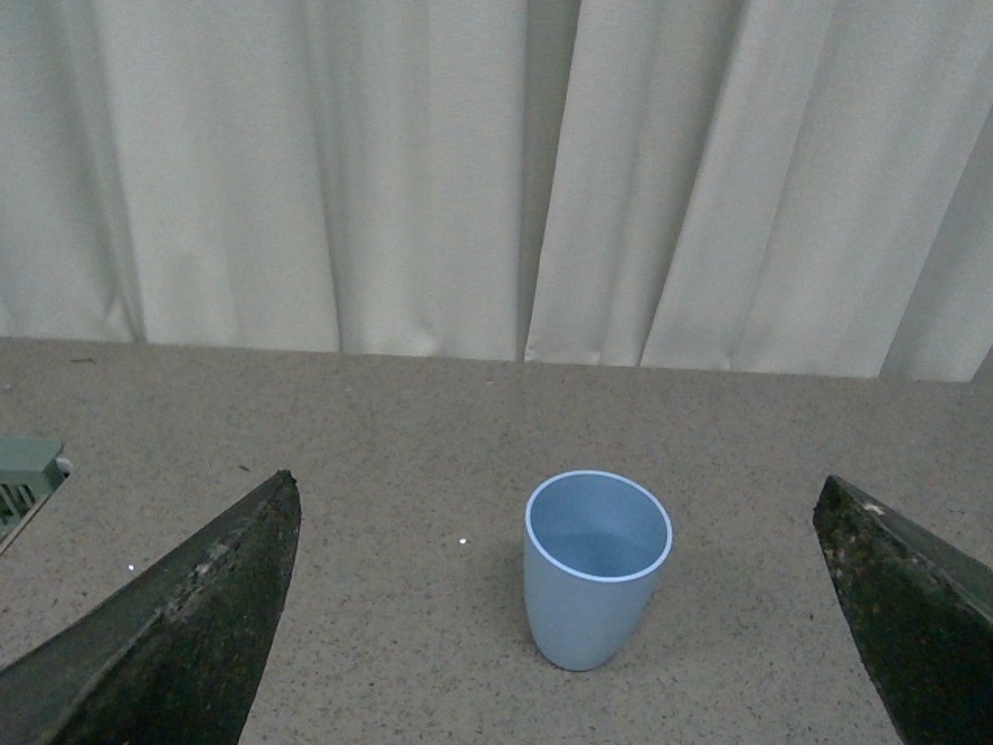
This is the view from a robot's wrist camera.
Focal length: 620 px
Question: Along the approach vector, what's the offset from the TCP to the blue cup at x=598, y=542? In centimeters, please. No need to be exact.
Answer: 21 cm

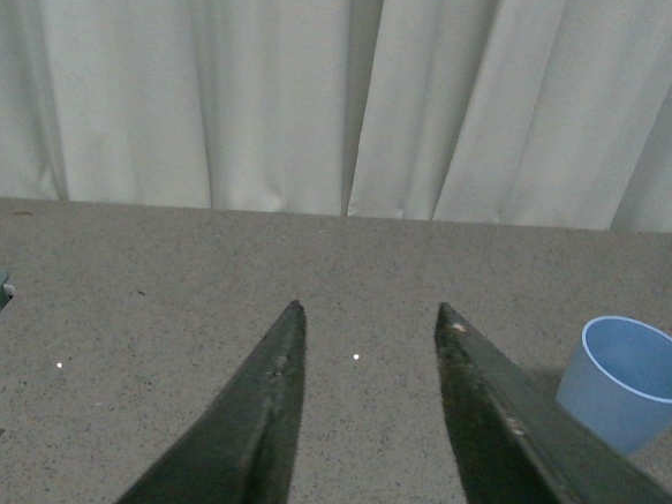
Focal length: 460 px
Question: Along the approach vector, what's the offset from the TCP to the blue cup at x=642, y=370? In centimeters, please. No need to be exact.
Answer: 18 cm

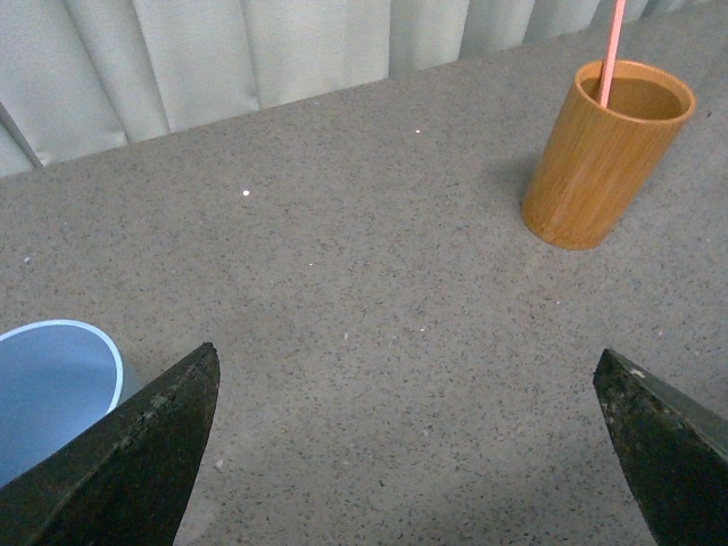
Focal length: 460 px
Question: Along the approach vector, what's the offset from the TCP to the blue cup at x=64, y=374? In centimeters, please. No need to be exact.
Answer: 11 cm

